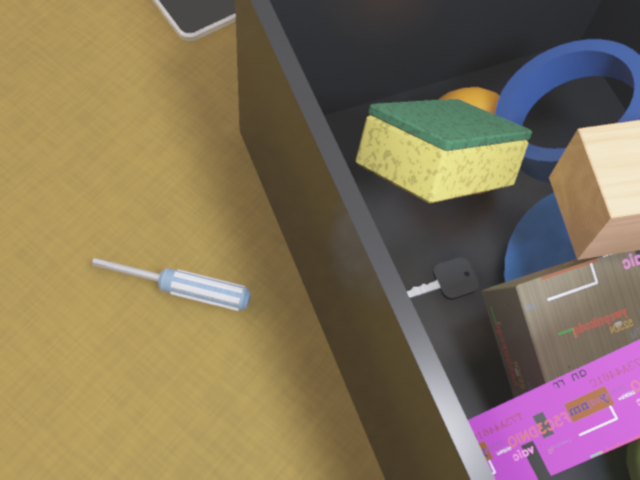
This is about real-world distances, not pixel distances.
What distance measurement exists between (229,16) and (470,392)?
345 mm

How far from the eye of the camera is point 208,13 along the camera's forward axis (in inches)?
25.68

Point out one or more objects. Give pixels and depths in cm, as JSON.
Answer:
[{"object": "screwdriver", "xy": [189, 285], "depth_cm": 54.2}, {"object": "key", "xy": [450, 280], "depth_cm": 56.7}]

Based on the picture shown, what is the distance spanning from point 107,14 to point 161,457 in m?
0.354

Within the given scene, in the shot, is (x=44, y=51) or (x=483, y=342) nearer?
(x=483, y=342)

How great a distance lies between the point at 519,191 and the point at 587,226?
0.543 ft

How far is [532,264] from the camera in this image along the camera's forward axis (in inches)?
22.36

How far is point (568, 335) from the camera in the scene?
0.458m

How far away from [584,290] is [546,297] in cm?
2.6

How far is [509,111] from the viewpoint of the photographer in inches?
20.58

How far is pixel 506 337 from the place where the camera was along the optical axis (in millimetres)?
475

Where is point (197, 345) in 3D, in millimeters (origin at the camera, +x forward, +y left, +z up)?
(541, 80, -69)

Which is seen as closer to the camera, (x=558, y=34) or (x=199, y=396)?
(x=199, y=396)

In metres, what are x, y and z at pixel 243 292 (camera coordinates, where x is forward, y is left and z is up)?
(0.542, 0.050, -0.035)

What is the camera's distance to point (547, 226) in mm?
580

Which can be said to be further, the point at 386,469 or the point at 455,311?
the point at 455,311

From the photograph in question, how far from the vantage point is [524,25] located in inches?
24.42

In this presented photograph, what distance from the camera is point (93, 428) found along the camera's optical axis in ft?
1.682
